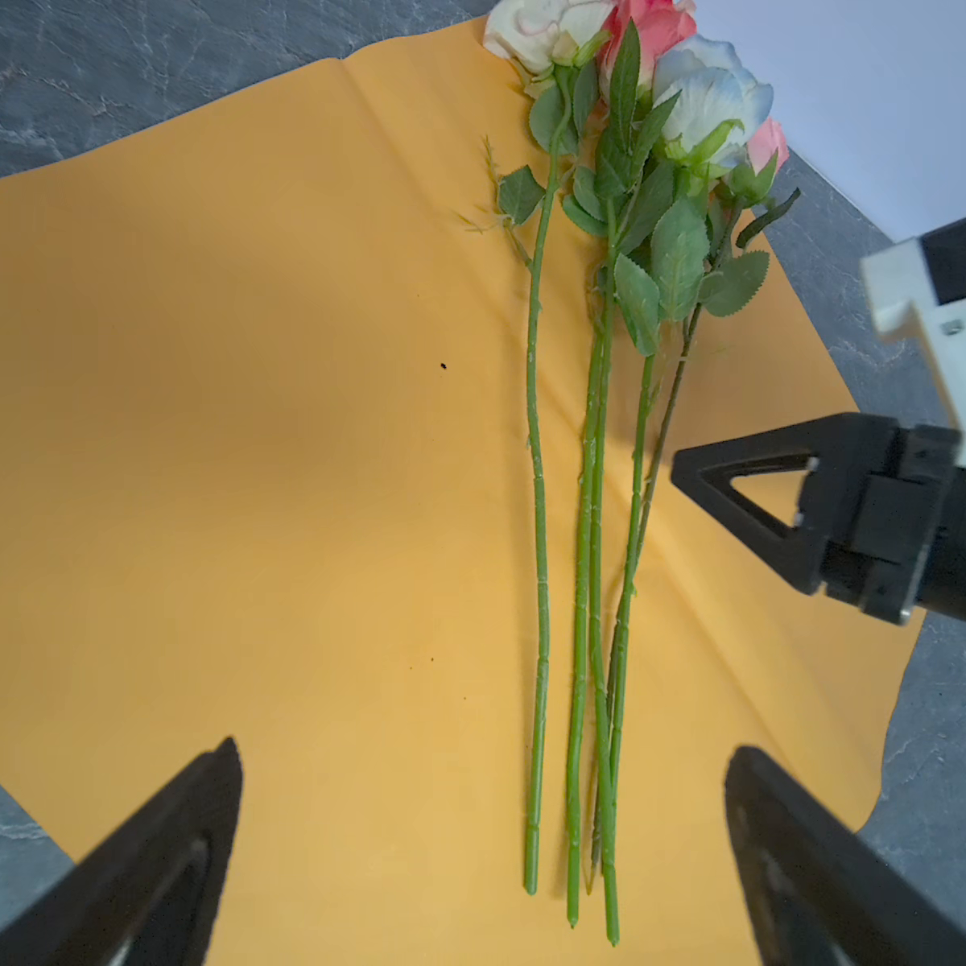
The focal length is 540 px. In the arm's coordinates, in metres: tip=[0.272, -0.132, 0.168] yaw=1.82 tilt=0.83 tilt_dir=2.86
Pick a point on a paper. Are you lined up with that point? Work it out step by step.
Paper: pixel (166, 367)
Spot straight below the gripper: (280, 683)
Offset right in the image: about -0.055 m
Offset up in the image: about 0.120 m
Image right, in the arm's axes = (cos(yaw), sin(yaw)) = (cos(1.82), sin(1.82)) = (-0.247, 0.969)
Image up, in the arm's axes = (-sin(yaw), cos(yaw)) = (-0.969, -0.247)
Move = offset right * image right + offset up * image up = -0.055 * (-0.247, 0.969) + 0.120 * (-0.969, -0.247) = (-0.103, -0.083) m
New position = tip + move = (0.272, -0.132) + (-0.103, -0.083) = (0.169, -0.215) m
Distance to move = sqrt((-0.103)^2 + (-0.083)^2) = 0.132 m
Lined up (within 0.02 m)? 0.132 >= 0.02, so no
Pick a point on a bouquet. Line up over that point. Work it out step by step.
Bouquet: pixel (654, 129)
Spot straight below the gripper: (280, 683)
Offset right in the image: about 0.170 m
Offset up in the image: about 0.277 m
Image right, in the arm's axes = (cos(yaw), sin(yaw)) = (cos(1.82), sin(1.82)) = (-0.247, 0.969)
Image up, in the arm's axes = (-sin(yaw), cos(yaw)) = (-0.969, -0.247)
Move = offset right * image right + offset up * image up = 0.170 * (-0.247, 0.969) + 0.277 * (-0.969, -0.247) = (-0.310, 0.096) m
New position = tip + move = (0.272, -0.132) + (-0.310, 0.096) = (-0.038, -0.036) m
Distance to move = sqrt((-0.310)^2 + 0.096^2) = 0.325 m
Lined up already (within 0.02 m)? 0.325 >= 0.02, so no
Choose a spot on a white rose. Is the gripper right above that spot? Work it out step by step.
White rose: pixel (697, 72)
Spot straight below the gripper: (280, 683)
Offset right in the image: about 0.181 m
Offset up in the image: about 0.298 m
Image right, in the arm's axes = (cos(yaw), sin(yaw)) = (cos(1.82), sin(1.82)) = (-0.247, 0.969)
Image up, in the arm's axes = (-sin(yaw), cos(yaw)) = (-0.969, -0.247)
Move = offset right * image right + offset up * image up = 0.181 * (-0.247, 0.969) + 0.298 * (-0.969, -0.247) = (-0.333, 0.102) m
New position = tip + move = (0.272, -0.132) + (-0.333, 0.102) = (-0.061, -0.030) m
Distance to move = sqrt((-0.333)^2 + 0.102^2) = 0.348 m
Lined up (within 0.02 m)? 0.348 >= 0.02, so no
